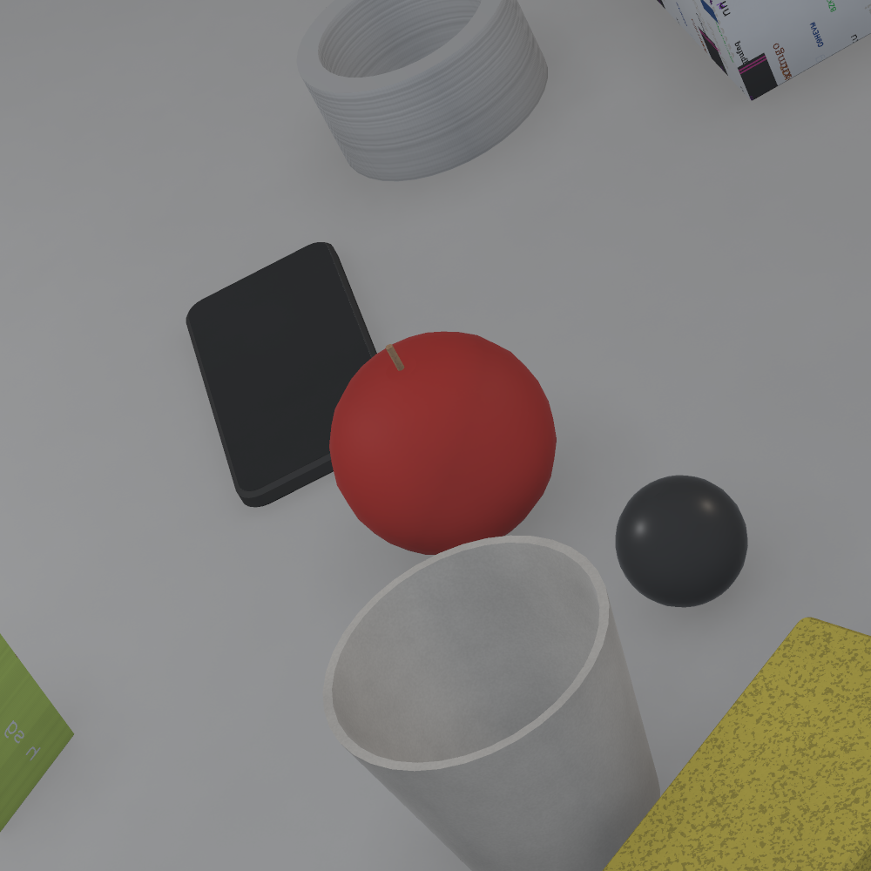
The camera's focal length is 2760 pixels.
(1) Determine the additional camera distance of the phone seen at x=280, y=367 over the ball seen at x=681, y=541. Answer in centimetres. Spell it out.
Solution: Twenty-one centimetres.
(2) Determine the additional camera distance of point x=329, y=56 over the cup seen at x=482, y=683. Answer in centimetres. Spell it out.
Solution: Thirty-two centimetres.
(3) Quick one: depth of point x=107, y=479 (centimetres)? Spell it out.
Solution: One hundred nine centimetres.
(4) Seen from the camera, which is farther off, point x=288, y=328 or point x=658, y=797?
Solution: Point x=288, y=328.
